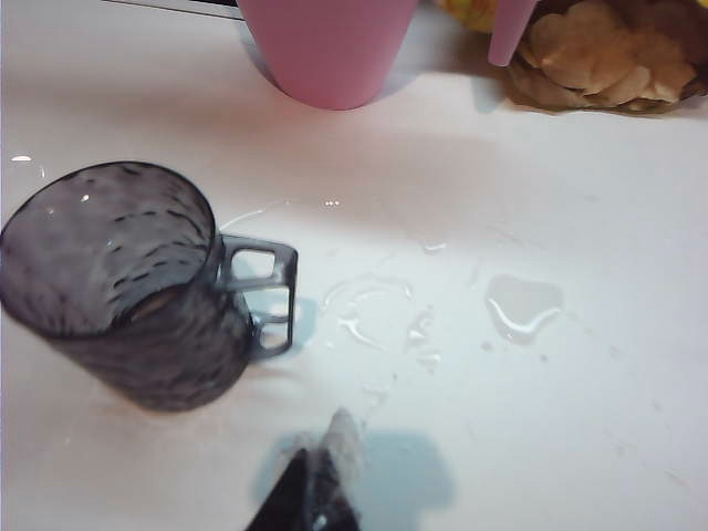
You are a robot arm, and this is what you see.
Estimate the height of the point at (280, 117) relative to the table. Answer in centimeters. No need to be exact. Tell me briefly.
Its height is 0 cm.
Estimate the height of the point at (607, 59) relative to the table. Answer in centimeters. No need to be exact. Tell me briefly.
Its height is 2 cm.
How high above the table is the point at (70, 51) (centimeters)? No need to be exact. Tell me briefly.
It's 0 cm up.
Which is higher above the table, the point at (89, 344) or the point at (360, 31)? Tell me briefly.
The point at (89, 344) is higher.
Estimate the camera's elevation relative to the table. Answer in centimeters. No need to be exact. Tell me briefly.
It's 25 cm up.
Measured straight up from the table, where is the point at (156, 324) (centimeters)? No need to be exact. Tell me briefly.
Its height is 9 cm.
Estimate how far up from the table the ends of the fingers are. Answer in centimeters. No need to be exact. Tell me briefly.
The drop is 15 cm.
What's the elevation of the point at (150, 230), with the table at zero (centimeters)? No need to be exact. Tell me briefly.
It's 7 cm up.
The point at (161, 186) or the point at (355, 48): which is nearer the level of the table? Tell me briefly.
The point at (355, 48) is lower.
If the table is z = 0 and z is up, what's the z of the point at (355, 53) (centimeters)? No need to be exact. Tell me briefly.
It's 5 cm up.
